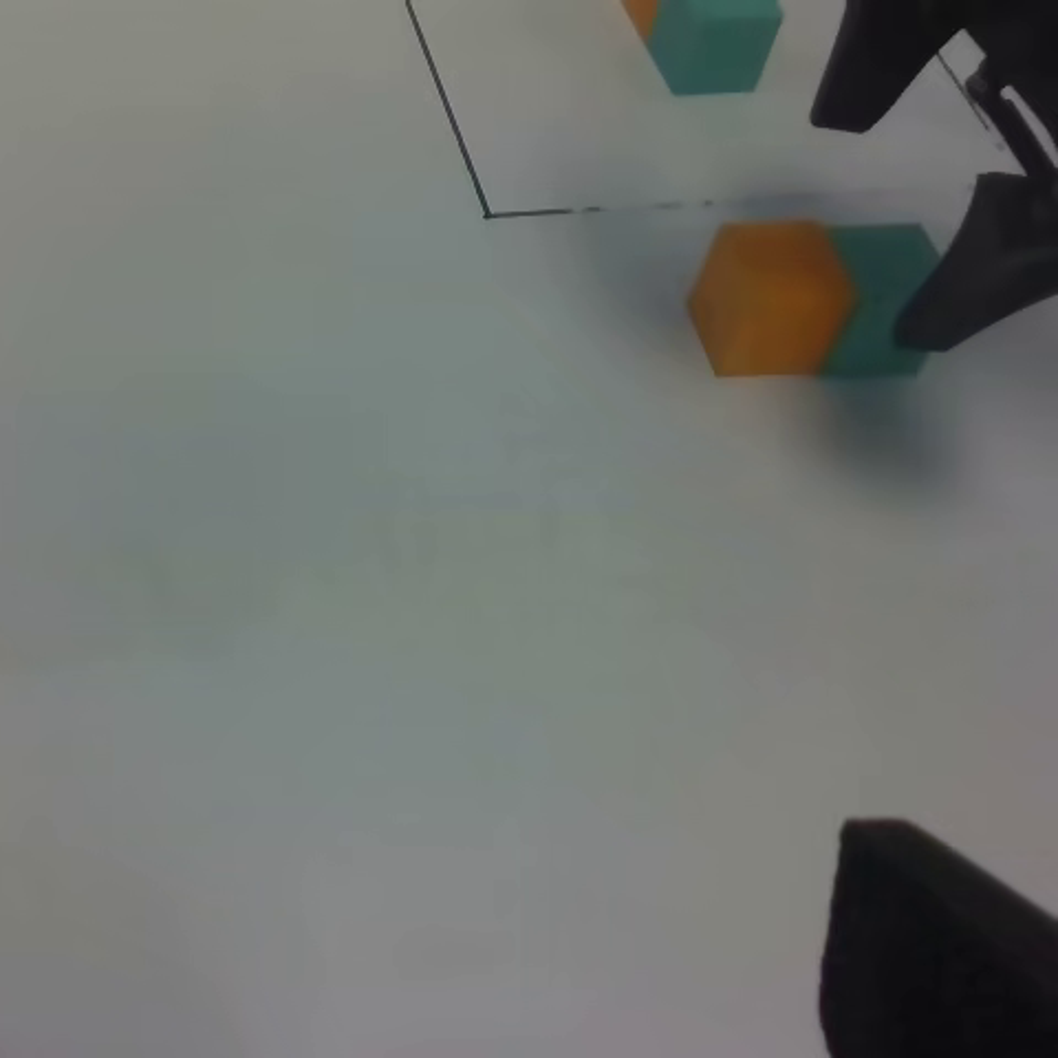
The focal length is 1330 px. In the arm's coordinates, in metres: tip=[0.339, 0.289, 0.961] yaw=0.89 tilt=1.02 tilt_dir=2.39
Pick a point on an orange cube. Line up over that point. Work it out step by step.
Orange cube: at (776, 296)
Where the gripper would land: below the picture
Error right in the picture ≈ 0.165 m
Error up in the picture ≈ 0.288 m
Picture right, in the arm's axes = (cos(yaw), sin(yaw)) = (cos(0.89), sin(0.89)) = (0.629, 0.777)
Picture up, in the arm's axes = (-sin(yaw), cos(yaw)) = (-0.777, 0.629)
Move = error right * picture right + error up * picture up = 0.165 * (0.629, 0.777) + 0.288 * (-0.777, 0.629) = (-0.120, 0.309) m
New position = tip + move = (0.339, 0.289) + (-0.120, 0.309) = (0.219, 0.598) m
Length of the move = sqrt((-0.120)^2 + 0.309^2) = 0.331 m
Lined up before moving (within 0.02 m)? 0.331 >= 0.02, so no
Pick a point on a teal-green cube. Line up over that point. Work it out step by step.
Teal-green cube: at (889, 258)
Where the gripper would land: below the picture
Error right in the picture ≈ 0.208 m
Error up in the picture ≈ 0.307 m
Picture right, in the arm's axes = (cos(yaw), sin(yaw)) = (cos(0.89), sin(0.89)) = (0.629, 0.777)
Picture up, in the arm's axes = (-sin(yaw), cos(yaw)) = (-0.777, 0.629)
Move = error right * picture right + error up * picture up = 0.208 * (0.629, 0.777) + 0.307 * (-0.777, 0.629) = (-0.108, 0.355) m
New position = tip + move = (0.339, 0.289) + (-0.108, 0.355) = (0.231, 0.644) m
Length of the move = sqrt((-0.108)^2 + 0.355^2) = 0.371 m
Lined up before moving (within 0.02 m)? 0.371 >= 0.02, so no
